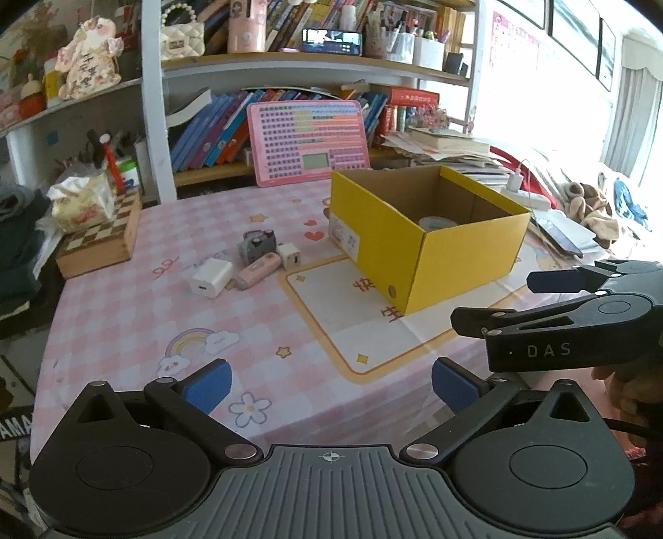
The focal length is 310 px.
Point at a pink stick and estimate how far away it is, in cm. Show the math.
Position in the image: (258, 269)
Endpoints: (234, 286), (280, 256)
Size in pixels = √((280 - 234)² + (286 - 256)²) = 55 px
Physical size ≈ 7.9 cm
Depth = focal length · physical size / size in pixels = 310 · 7.9 / 55 = 44.5 cm
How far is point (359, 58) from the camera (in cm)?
65.7
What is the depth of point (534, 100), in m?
1.346
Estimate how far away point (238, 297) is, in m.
0.401
